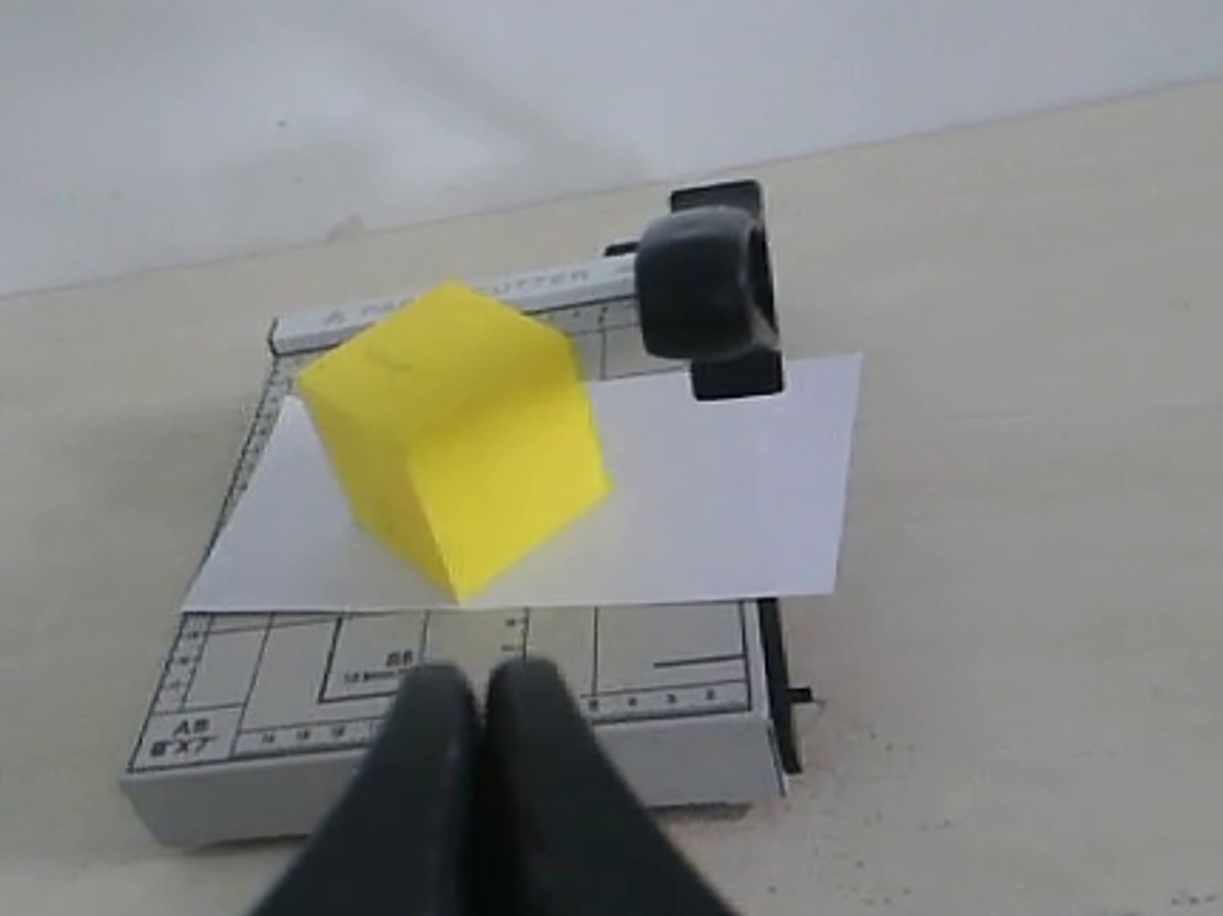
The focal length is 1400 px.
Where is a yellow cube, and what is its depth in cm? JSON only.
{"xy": [447, 411], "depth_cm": 38.7}
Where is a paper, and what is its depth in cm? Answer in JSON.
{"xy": [726, 502], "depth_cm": 41.8}
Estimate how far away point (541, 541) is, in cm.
42.3
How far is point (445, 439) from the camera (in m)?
0.385
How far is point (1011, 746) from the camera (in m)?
0.369
